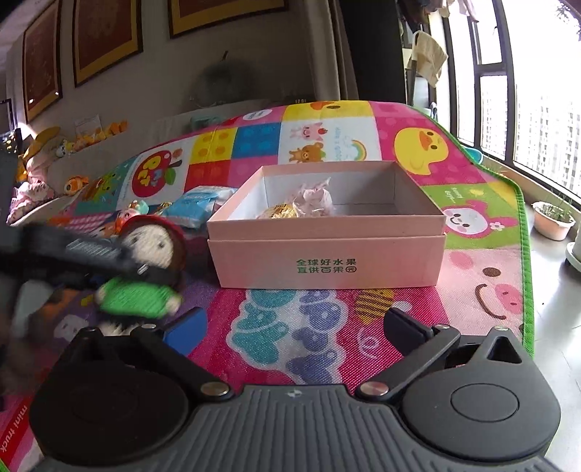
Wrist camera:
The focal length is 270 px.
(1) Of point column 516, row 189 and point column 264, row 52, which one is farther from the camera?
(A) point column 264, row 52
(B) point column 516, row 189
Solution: A
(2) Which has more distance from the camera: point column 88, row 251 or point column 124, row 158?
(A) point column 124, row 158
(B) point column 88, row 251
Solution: A
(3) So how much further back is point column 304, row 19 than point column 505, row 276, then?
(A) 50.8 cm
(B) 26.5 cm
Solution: A
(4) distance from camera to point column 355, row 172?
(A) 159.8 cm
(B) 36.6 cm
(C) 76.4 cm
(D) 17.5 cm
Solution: B
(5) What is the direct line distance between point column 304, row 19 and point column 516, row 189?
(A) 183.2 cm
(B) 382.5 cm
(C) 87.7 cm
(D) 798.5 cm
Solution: C
